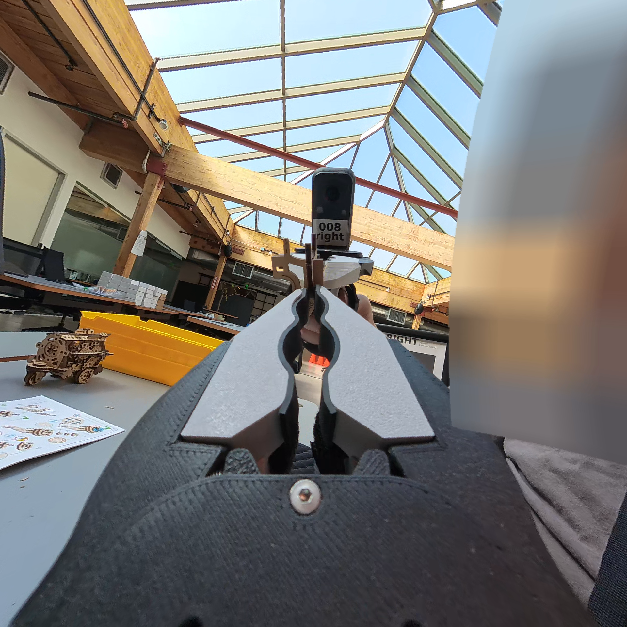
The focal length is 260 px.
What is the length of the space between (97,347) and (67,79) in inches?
215.95

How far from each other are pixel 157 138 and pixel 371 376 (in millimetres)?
5552

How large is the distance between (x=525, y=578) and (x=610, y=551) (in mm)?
238

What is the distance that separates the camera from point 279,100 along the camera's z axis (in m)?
4.972

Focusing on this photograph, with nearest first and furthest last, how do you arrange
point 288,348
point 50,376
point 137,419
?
point 288,348, point 137,419, point 50,376

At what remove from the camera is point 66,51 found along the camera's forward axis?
318.5 cm

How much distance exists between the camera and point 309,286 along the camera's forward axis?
0.149m

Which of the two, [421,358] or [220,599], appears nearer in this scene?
[220,599]

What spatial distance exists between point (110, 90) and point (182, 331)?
4.307 metres

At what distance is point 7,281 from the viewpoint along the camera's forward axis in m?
1.850

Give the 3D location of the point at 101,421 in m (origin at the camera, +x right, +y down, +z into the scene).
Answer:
(-0.280, 0.143, 0.348)

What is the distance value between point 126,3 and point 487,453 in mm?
5313

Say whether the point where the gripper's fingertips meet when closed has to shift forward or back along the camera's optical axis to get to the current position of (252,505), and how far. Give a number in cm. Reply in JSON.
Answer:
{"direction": "back", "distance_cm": 10.4}

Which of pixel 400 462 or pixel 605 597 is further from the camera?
pixel 605 597

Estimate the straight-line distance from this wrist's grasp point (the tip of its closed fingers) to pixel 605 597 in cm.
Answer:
26.2

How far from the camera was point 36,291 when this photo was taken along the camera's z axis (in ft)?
6.318

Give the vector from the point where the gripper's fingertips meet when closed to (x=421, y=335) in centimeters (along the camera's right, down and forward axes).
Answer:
(32.6, 8.0, 64.2)

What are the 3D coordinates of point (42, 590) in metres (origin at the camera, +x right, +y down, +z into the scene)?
(-0.044, 0.045, 0.043)

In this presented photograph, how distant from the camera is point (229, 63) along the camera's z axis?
415.1 cm

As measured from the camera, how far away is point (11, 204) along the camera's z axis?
372.1cm

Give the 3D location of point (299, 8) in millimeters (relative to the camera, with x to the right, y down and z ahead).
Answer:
(-194, -4172, 3600)

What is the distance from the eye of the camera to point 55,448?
265mm

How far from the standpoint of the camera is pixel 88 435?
30.8 centimetres

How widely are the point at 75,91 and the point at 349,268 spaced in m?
5.994

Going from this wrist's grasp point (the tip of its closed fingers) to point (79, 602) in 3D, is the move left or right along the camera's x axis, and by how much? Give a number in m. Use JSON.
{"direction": "left", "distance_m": 0.034}

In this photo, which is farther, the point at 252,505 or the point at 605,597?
the point at 605,597

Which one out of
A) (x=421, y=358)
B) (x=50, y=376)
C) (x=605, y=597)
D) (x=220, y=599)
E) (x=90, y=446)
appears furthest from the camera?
(x=421, y=358)
